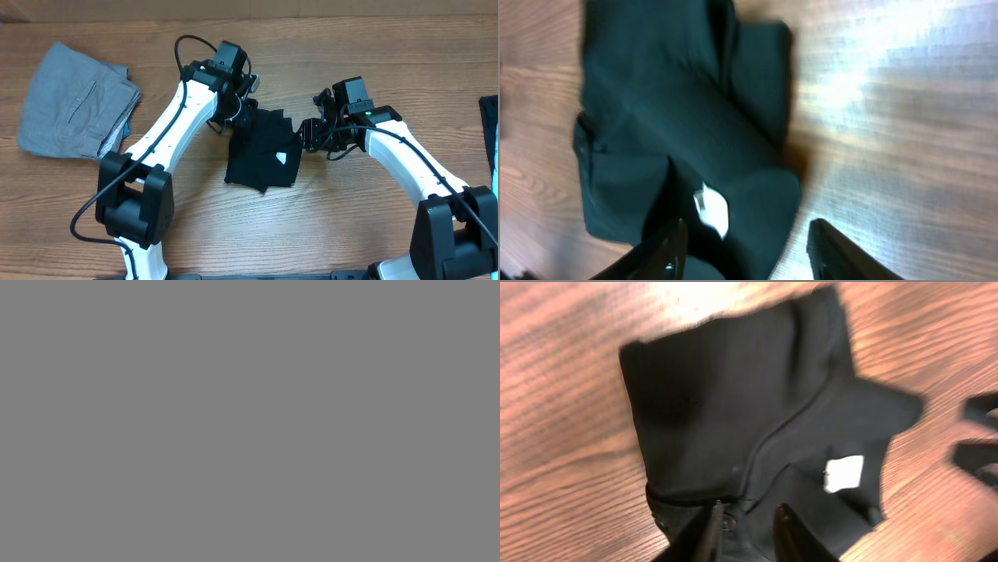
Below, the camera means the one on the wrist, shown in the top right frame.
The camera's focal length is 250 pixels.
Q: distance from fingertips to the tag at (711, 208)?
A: 0.090 m
